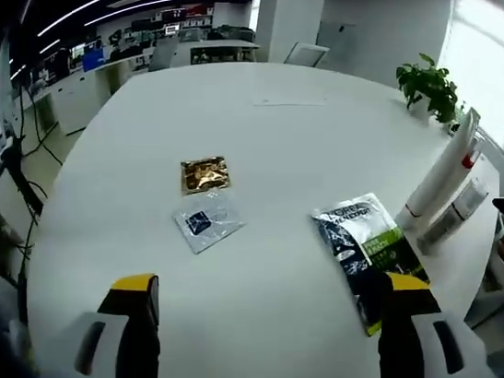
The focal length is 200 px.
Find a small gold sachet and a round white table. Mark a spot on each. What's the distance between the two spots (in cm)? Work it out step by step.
Small gold sachet: pixel (205, 173), depth ≈ 25.6 cm
Round white table: pixel (273, 125), depth ≈ 37.0 cm
Difference in the image plane ≈ 14.1 cm
Depth difference = 37.0 − 25.6 = 11.4 cm
Distance = √(difference in the image plane² + depth difference²) = √(14.1² + 11.4²) = 18.1 cm
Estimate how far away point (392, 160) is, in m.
0.349
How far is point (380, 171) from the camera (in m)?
0.315
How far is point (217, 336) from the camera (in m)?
0.126
